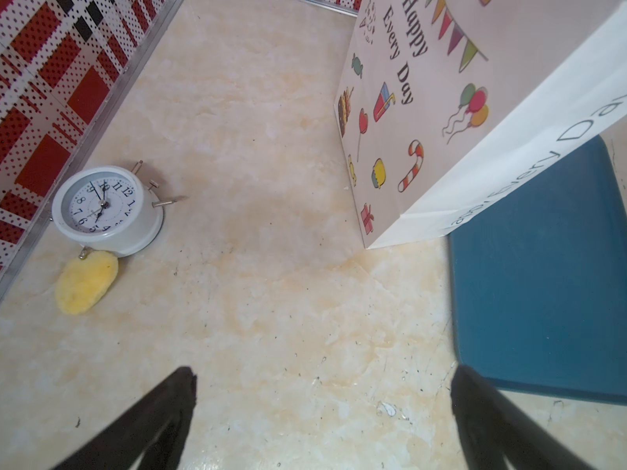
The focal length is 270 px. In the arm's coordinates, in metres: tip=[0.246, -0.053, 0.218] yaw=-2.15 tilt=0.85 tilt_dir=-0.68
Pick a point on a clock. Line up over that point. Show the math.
Clock: at (104, 210)
Where the gripper would land: (297, 358)
Gap right in the image ~ -0.206 m
Gap up in the image ~ 0.135 m
Image right, in the arm's axes = (cos(yaw), sin(yaw)) = (cos(-2.15), sin(-2.15)) = (-0.547, -0.837)
Image up, in the arm's axes = (-sin(yaw), cos(yaw)) = (0.837, -0.547)
Move = gap right * image right + gap up * image up = -0.206 * (-0.547, -0.837) + 0.135 * (0.837, -0.547) = (0.226, 0.099) m
Target = tip + move = (0.246, -0.053) + (0.226, 0.099) = (0.472, 0.046) m
Length of the move = sqrt(0.226**2 + 0.099**2) = 0.247 m
Already lined up (within 0.02 m)? 0.247 >= 0.02, so no
